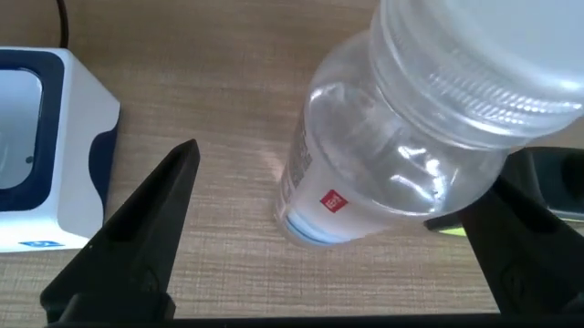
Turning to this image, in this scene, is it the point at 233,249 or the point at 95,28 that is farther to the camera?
the point at 95,28

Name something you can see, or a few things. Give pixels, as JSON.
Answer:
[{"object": "bottle", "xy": [401, 146]}]

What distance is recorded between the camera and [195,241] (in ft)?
0.689

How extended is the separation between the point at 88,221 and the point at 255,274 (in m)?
0.113

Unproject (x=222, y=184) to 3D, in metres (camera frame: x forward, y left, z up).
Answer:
(0.228, 0.053, -0.018)

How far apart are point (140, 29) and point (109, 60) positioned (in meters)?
0.042

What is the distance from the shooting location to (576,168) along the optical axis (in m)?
0.146

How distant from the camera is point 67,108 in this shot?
0.169 m

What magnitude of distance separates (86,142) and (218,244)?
108 millimetres

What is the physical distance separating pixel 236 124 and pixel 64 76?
4.64 inches

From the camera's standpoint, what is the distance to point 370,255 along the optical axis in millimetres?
223

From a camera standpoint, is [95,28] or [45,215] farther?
[95,28]

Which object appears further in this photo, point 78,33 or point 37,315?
point 78,33

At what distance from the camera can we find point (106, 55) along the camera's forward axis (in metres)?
0.258

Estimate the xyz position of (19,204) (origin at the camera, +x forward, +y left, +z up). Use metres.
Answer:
(0.153, 0.142, -0.023)

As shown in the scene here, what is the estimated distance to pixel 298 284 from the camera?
0.209 m

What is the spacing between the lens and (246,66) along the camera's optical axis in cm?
27.2

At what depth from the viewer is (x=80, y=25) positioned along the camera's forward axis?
26.7cm
